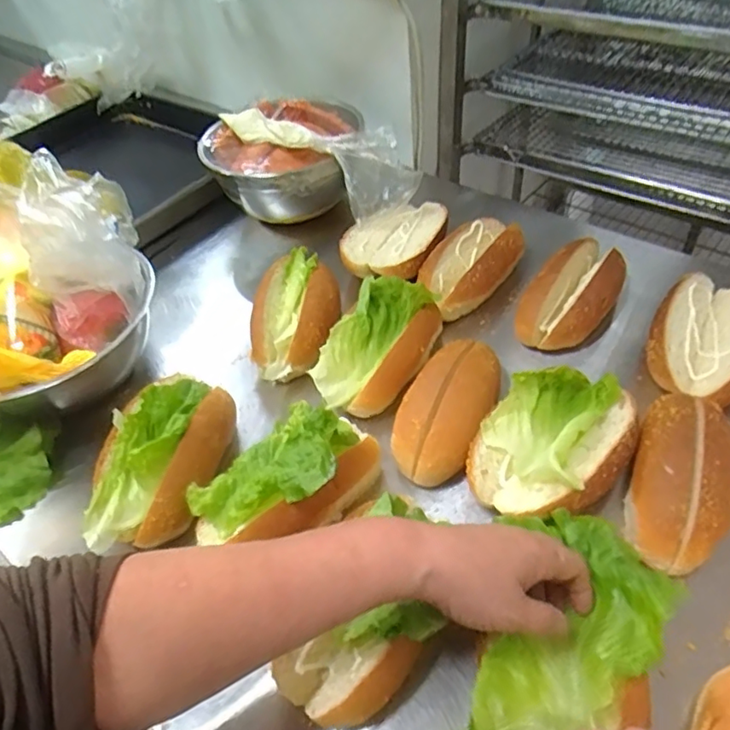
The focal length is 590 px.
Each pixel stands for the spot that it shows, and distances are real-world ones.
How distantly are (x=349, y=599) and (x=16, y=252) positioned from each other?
0.511 m

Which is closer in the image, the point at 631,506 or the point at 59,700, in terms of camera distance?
the point at 59,700

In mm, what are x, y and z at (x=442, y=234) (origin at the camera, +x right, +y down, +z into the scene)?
(90, -151, 683)

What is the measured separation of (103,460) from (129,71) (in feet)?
2.272

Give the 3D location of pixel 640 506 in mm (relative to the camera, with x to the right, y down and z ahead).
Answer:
(207, 106, 441)

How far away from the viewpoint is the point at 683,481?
42.7 centimetres

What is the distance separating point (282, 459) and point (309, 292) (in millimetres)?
209

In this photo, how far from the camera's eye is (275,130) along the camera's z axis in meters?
0.733

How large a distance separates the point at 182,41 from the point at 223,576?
1033 millimetres

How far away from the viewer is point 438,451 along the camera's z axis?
485 millimetres

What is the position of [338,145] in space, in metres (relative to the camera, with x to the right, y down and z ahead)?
(-0.031, -0.259, 0.693)

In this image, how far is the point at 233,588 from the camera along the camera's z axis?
0.281 m

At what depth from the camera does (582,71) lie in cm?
85.5

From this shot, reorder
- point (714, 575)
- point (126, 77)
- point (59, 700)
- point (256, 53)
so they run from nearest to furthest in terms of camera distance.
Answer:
point (59, 700) < point (714, 575) < point (126, 77) < point (256, 53)

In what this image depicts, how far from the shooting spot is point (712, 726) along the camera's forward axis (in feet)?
1.127

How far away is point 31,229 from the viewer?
1.648 ft

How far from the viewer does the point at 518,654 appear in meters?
0.372

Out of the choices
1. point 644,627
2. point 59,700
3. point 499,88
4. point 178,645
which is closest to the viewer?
point 59,700

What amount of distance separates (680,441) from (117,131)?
1005 millimetres

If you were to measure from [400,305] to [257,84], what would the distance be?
0.665m

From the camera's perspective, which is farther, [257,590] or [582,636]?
[582,636]

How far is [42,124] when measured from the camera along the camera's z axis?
969mm

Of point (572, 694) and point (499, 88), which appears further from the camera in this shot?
point (499, 88)
